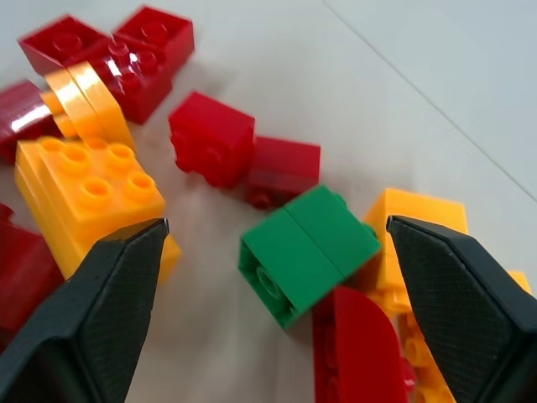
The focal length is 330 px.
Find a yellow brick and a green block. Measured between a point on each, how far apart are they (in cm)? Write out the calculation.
Yellow brick: pixel (106, 108), depth ≈ 12.4 cm
Green block: pixel (347, 243), depth ≈ 11.1 cm
Gap in the image plane ≈ 10.0 cm
Depth gap = 12.4 - 11.1 = 1.3 cm
Distance = √(gap in the image plane² + depth gap²) = √(10.0² + 1.3²) = 10.1 cm
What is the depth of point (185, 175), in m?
0.15
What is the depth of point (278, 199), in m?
0.14
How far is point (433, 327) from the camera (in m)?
0.08
